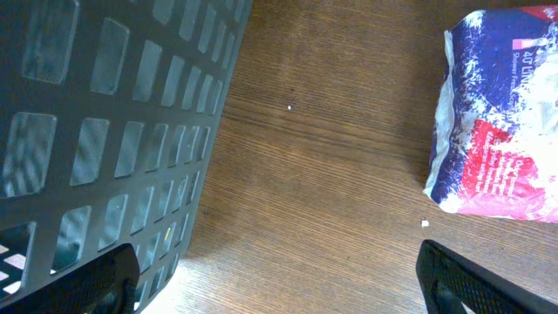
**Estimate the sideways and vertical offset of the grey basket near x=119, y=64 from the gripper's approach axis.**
The gripper should go 64 millimetres left and 56 millimetres up.

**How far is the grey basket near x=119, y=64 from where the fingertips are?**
That's about 96 millimetres.

